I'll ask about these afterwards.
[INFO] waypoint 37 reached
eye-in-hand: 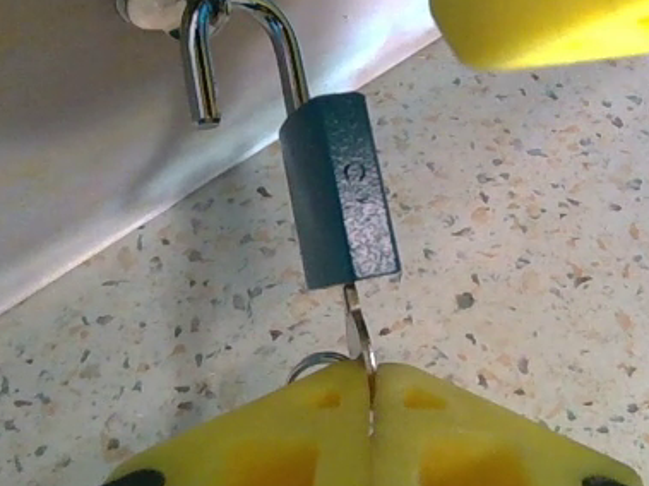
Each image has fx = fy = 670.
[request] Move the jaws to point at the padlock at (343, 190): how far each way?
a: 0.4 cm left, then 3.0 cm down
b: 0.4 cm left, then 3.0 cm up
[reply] b
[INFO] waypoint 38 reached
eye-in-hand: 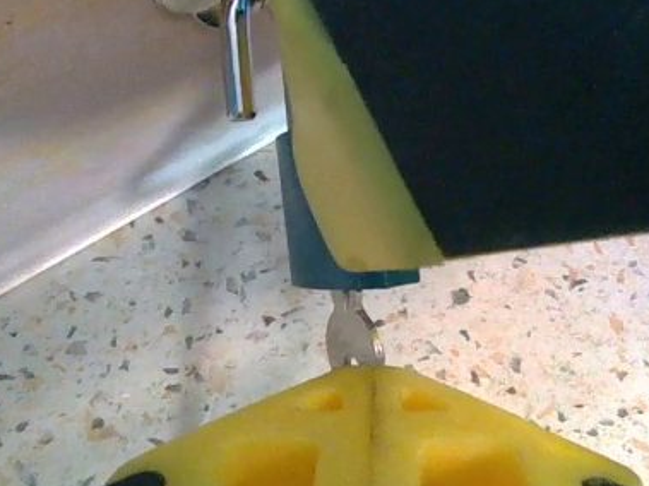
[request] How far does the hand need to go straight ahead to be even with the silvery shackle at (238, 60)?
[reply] 2.3 cm.
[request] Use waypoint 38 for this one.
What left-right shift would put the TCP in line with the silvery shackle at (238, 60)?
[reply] 1.9 cm left.
